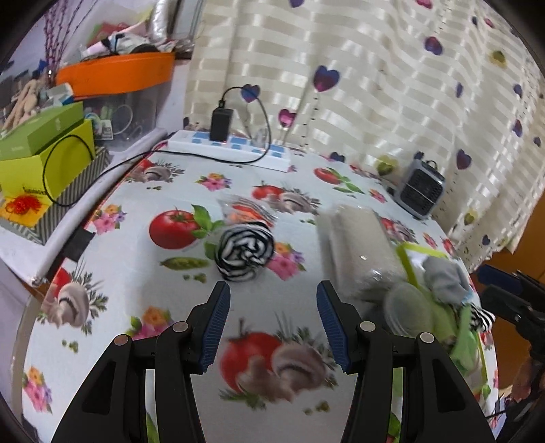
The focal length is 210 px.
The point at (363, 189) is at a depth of 0.47 meters.
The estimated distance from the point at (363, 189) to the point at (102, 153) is 0.58 meters.
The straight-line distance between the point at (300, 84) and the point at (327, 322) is 0.48 meters.
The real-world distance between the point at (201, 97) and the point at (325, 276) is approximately 0.49 meters.
